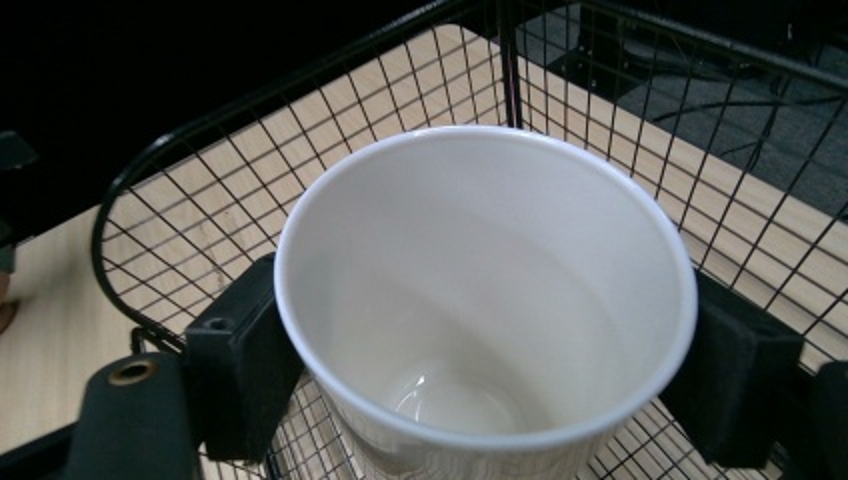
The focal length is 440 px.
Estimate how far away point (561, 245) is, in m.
0.10
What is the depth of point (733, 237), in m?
0.26
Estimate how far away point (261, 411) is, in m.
0.07
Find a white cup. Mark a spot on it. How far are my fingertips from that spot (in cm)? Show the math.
Where the fingertips would meet: pixel (457, 265), depth ~ 11.2 cm
White cup: pixel (485, 275), depth ~ 12.1 cm
Forward = object depth - fingertip depth = 12.1 - 11.2 = 0.9 cm
Right of the fingertips ~ 0.8 cm
Down from the fingertips ~ 0.3 cm
Distance = sqrt(forward**2 + right**2 + down**2) = sqrt(0.9**2 + 0.8**2 + 0.3**2) = 1.2 cm
